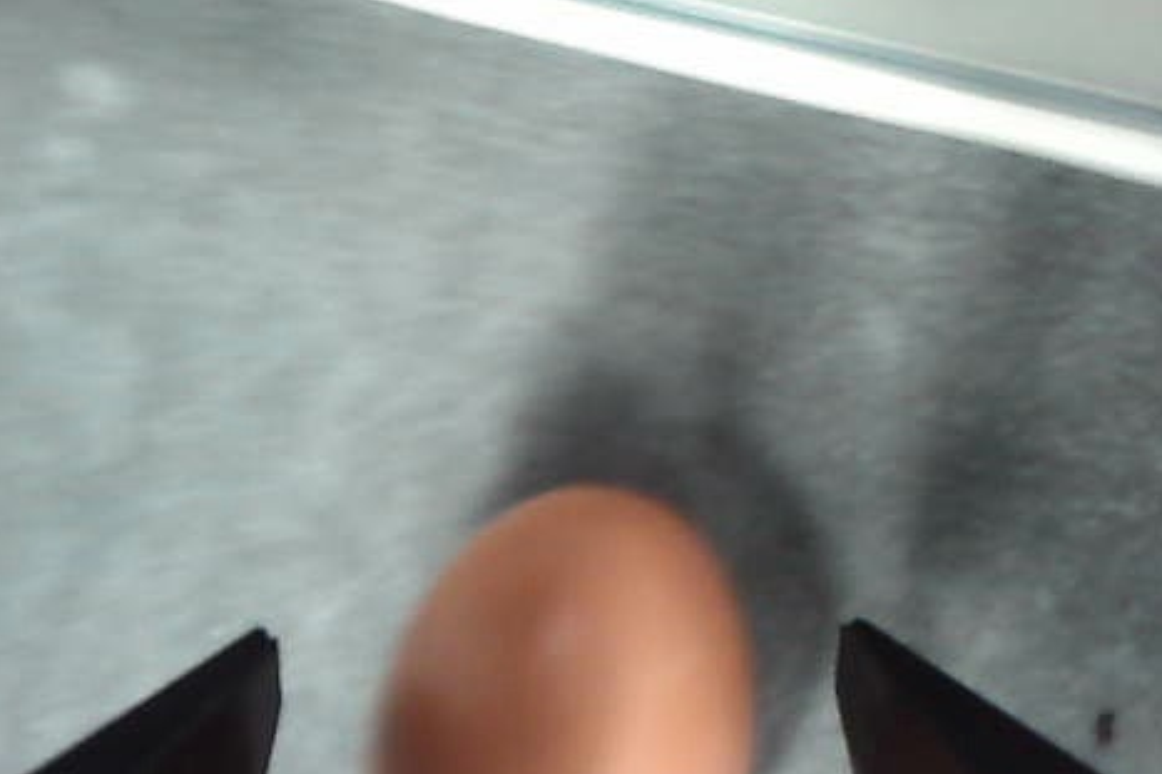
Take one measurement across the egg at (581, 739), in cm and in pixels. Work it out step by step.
Physical size ≈ 4.2 cm
Endpoints: (376, 739), (750, 739)
Size in pixels = 750 - 376 = 374 px
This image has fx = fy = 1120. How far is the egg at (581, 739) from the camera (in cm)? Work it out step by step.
Distance = focal length × physical size / size in pixels = 1120 × 4.2 / 374 = 12.6 cm
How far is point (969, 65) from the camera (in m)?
0.111
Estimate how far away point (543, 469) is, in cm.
15.6
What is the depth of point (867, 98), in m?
0.121
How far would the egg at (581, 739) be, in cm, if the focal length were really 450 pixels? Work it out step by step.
Distance = focal length × physical size / size in pixels = 450 × 4.2 / 374 = 5.1 cm
